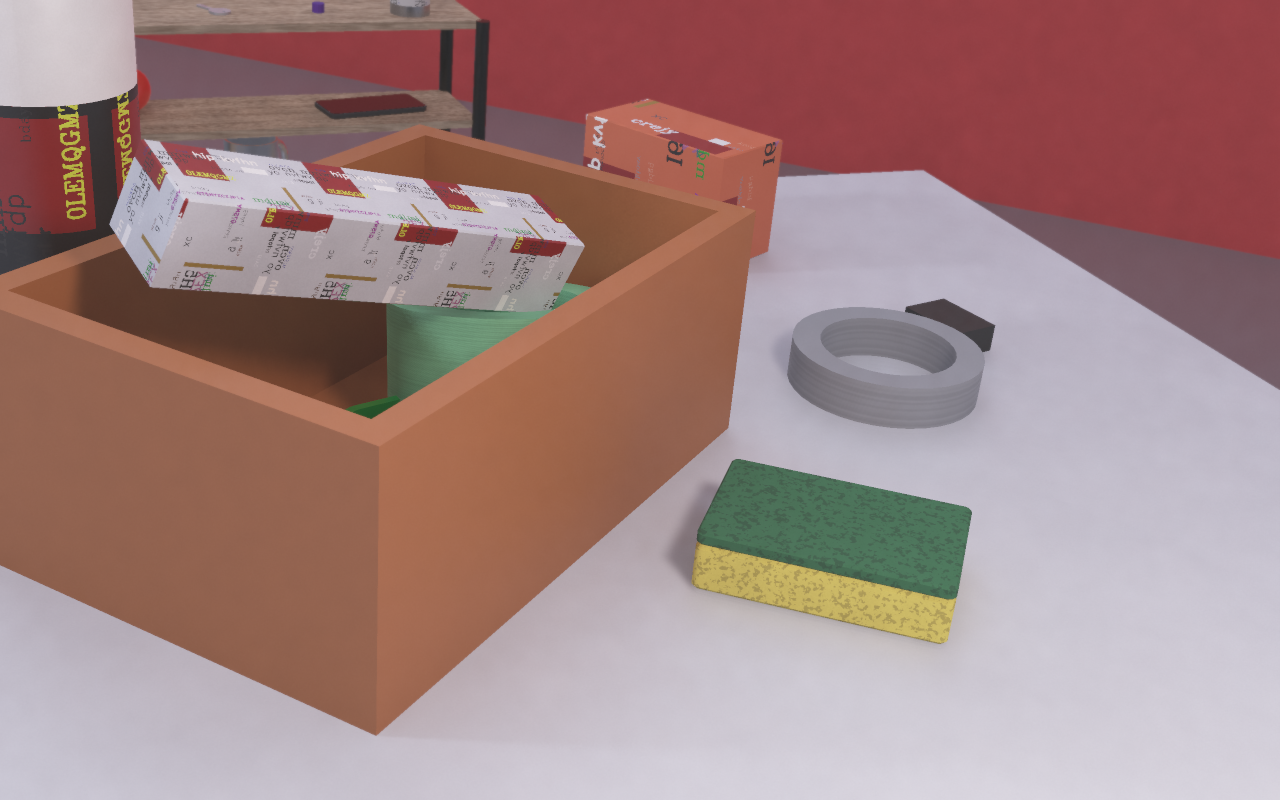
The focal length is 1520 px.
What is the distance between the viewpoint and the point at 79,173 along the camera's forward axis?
2.282 feet

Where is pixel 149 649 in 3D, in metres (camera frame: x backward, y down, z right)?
(-0.586, 0.096, -0.189)

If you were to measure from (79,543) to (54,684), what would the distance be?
0.059m

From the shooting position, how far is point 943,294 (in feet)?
3.241

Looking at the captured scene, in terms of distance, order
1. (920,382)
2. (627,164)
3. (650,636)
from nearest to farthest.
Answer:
(650,636) < (920,382) < (627,164)

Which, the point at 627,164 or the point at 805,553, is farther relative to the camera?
the point at 627,164

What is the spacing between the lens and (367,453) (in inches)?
19.76

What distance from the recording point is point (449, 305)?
66.7 centimetres

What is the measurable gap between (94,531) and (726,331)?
1.028ft

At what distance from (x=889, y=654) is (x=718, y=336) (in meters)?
0.191

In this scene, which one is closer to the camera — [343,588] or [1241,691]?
[343,588]

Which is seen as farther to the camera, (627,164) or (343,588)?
(627,164)

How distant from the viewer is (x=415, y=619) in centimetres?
55.3

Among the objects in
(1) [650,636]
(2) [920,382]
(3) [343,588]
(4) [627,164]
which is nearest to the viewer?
(3) [343,588]

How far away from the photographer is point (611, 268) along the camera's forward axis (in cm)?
77.6

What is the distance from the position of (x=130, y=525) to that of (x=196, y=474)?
0.049 meters

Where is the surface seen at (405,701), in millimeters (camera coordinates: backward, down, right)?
(-564, 112, -87)

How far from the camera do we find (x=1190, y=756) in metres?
0.582

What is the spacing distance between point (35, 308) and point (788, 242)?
0.587 m

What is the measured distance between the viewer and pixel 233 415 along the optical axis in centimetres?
52.6

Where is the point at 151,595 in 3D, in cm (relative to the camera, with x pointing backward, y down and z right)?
(-58.5, 7.5, -18.8)

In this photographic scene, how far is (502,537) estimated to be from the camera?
0.597 metres

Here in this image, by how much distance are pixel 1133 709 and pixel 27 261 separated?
526 mm
